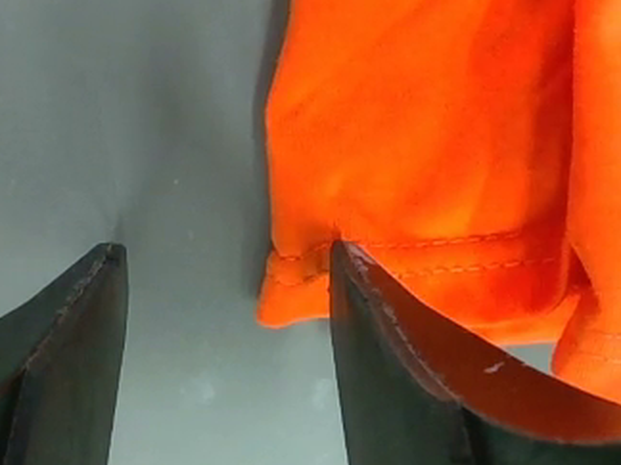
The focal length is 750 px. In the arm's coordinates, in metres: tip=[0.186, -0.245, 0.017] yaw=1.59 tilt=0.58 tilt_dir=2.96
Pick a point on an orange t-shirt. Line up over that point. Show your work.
Orange t-shirt: pixel (549, 88)
Going straight down, the gripper lands at: (222, 250)
Error right in the picture ≈ 0.060 m
Error up in the picture ≈ 0.035 m
Picture right, in the arm's axes = (cos(yaw), sin(yaw)) = (cos(1.59), sin(1.59)) = (-0.019, 1.000)
Picture up, in the arm's axes = (-sin(yaw), cos(yaw)) = (-1.000, -0.019)
Move = error right × picture right + error up × picture up = 0.060 × (-0.019, 1.000) + 0.035 × (-1.000, -0.019) = (-0.036, 0.059) m
Target = tip + move = (0.186, -0.245) + (-0.036, 0.059) = (0.150, -0.186) m
Length of the move = √((-0.036)² + 0.059²) = 0.069 m
Lined up to begin with (within 0.02 m)? 0.069 ≥ 0.02, so no
